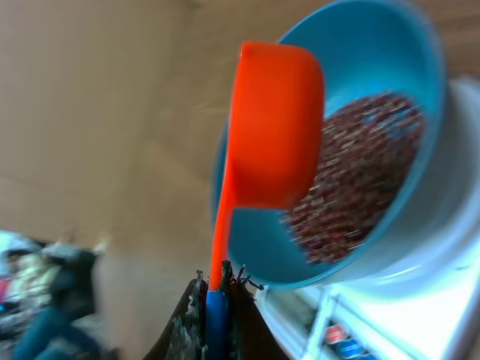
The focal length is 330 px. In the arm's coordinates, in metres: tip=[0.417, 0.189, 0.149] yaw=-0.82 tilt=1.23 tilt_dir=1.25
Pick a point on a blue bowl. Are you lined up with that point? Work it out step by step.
Blue bowl: pixel (370, 39)
Where the gripper would land if lowered vertically: (441, 332)
Offset right in the image ≈ 0.034 m, ignoring height (the point only appears left of the landing spot because of the viewpoint)
Offset up in the image ≈ 0.152 m
Image right, in the arm's axes = (cos(yaw), sin(yaw)) = (cos(-0.82), sin(-0.82)) = (0.682, -0.731)
Image up, in the arm's axes = (-sin(yaw), cos(yaw)) = (0.731, 0.682)
Move = offset right · image right + offset up · image up = 0.034 · (0.682, -0.731) + 0.152 · (0.731, 0.682) = (0.134, 0.079) m
Goal = tip + move = (0.417, 0.189) + (0.134, 0.079) = (0.551, 0.268) m
Distance to move = √(0.134² + 0.079²) = 0.156 m
Lined up (within 0.02 m)? 0.156 ≥ 0.02, so no
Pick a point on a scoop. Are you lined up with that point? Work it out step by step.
Scoop: pixel (276, 114)
Where the gripper would land if lowered vertically: (441, 332)
Offset right in the image ≈ 0.029 m, ignoring height (the point only appears left of the landing spot because of the viewpoint)
Offset up in the image ≈ 0.048 m
Image right, in the arm's axes = (cos(yaw), sin(yaw)) = (cos(-0.82), sin(-0.82)) = (0.682, -0.731)
Image up, in the arm's axes = (-sin(yaw), cos(yaw)) = (0.731, 0.682)
Move = offset right · image right + offset up · image up = 0.029 · (0.682, -0.731) + 0.048 · (0.731, 0.682) = (0.055, 0.012) m
Goal = tip + move = (0.417, 0.189) + (0.055, 0.012) = (0.472, 0.201) m
Distance to move = √(0.055² + 0.012²) = 0.056 m
Lined up (within 0.02 m)? 0.056 ≥ 0.02, so no
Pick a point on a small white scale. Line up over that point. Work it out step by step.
Small white scale: pixel (410, 309)
Where the gripper would land if lowered vertically: (441, 332)
Offset right in the image ≈ -0.012 m
Offset up in the image ≈ 0.013 m
Image right, in the arm's axes = (cos(yaw), sin(yaw)) = (cos(-0.82), sin(-0.82)) = (0.682, -0.731)
Image up, in the arm's axes = (-sin(yaw), cos(yaw)) = (0.731, 0.682)
Move = offset right · image right + offset up · image up = -0.012 · (0.682, -0.731) + 0.013 · (0.731, 0.682) = (0.001, 0.018) m
Goal = tip + move = (0.417, 0.189) + (0.001, 0.018) = (0.418, 0.207) m
Distance to move = √(0.001² + 0.018²) = 0.018 m
Lined up to begin with (within 0.02 m)? 0.018 < 0.02, so yes
